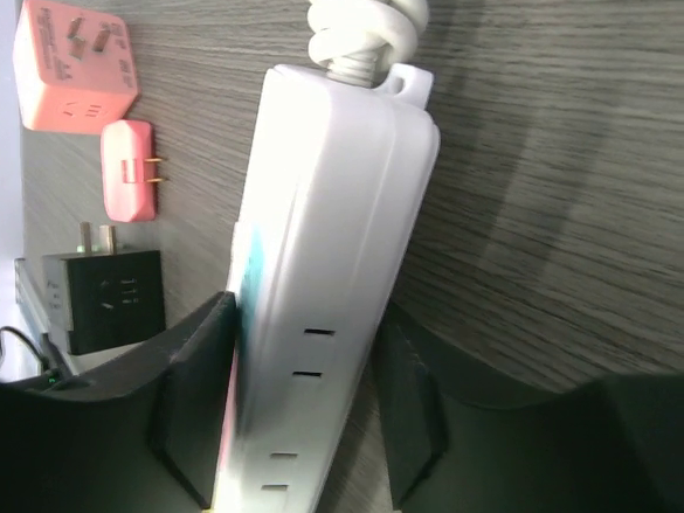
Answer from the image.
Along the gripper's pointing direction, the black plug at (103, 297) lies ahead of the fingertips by 0.07 metres.
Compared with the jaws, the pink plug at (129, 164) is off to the left.
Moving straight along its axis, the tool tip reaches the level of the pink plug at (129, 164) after 0.14 metres.
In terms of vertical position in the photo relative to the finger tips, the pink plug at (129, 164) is further up.
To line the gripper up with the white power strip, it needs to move 0.01 metres to the right.
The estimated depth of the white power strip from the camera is 0.09 metres.
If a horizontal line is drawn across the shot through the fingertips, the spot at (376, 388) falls below it.
